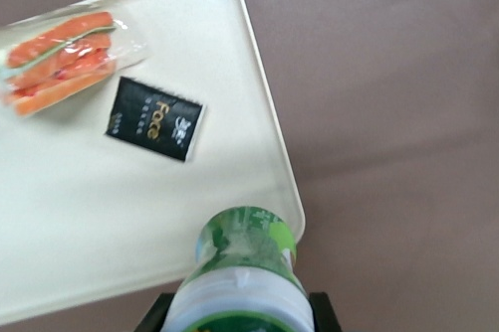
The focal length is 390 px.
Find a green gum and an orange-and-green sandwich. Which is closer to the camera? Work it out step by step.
Green gum: pixel (244, 284), depth: about 11.7 cm
Orange-and-green sandwich: pixel (52, 58), depth: about 27.7 cm
Compare the depths: 11.7 < 27.7
Answer: green gum
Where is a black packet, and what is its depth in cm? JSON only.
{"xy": [154, 119], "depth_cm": 32.0}
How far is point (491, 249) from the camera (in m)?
0.390
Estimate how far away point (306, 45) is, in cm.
33.6
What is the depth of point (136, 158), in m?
0.360
